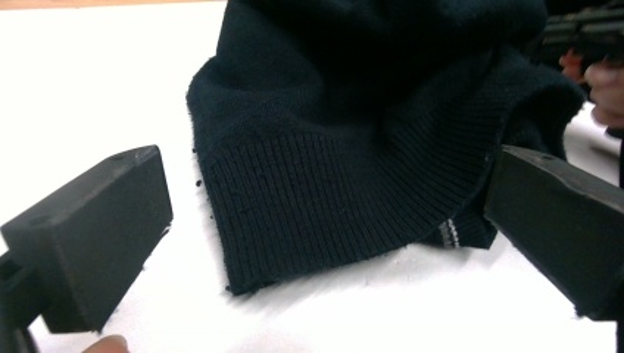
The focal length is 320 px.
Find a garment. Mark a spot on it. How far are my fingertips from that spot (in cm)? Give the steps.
Where the fingertips would meet: at (326, 162), depth ≈ 10.8 cm
Garment: at (361, 99), depth ≈ 20.9 cm
Ahead = object depth − fingertip depth = 20.9 − 10.8 = 10.1 cm
Right of the fingertips ≈ 2.7 cm
Down from the fingertips ≈ -4.6 cm
Straight-line distance = √(ahead² + right² + down²) = √(10.1² + 2.7² + (-4.6)²) = 11.4 cm
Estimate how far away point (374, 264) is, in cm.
15.9
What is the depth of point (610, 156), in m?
0.301
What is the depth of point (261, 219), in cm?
14.7
